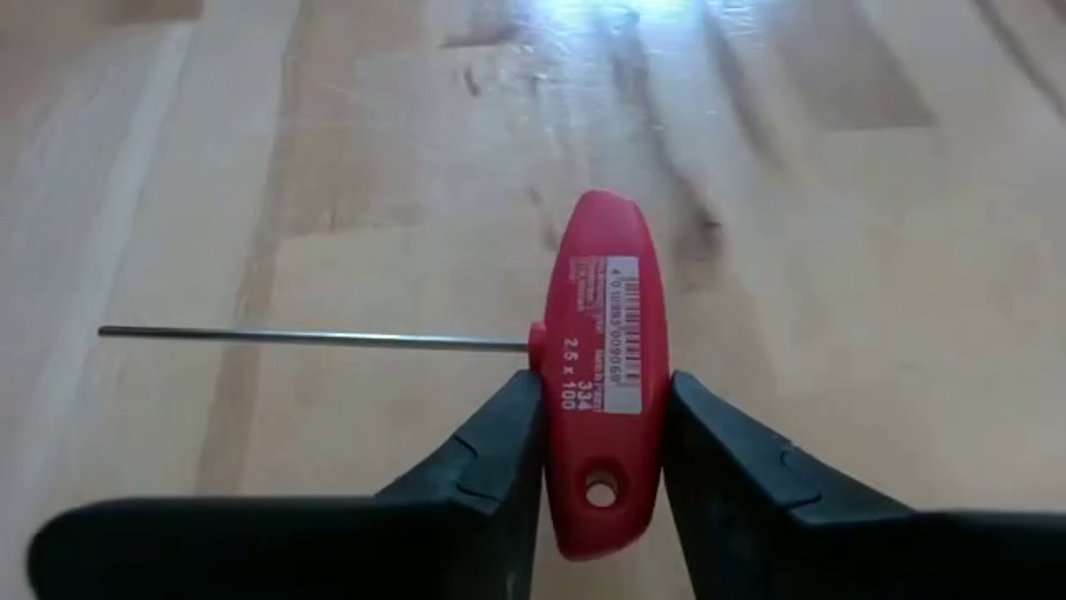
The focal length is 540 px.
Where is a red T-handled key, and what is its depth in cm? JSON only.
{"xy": [602, 375], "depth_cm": 9.8}
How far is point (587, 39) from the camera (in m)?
0.21
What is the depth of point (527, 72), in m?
0.20
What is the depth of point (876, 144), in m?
0.18
